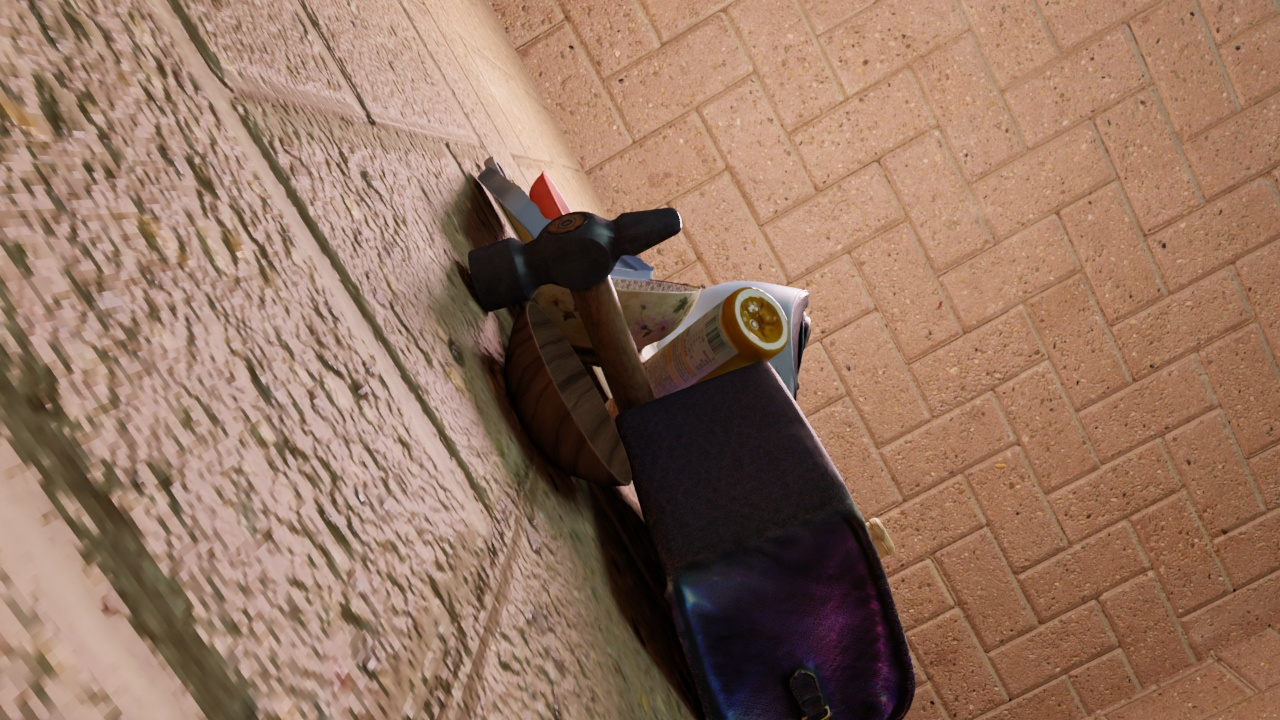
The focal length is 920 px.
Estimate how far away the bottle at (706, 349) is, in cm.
69.4
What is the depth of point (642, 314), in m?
0.652
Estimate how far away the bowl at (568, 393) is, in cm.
52.8
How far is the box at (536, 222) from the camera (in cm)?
72.4
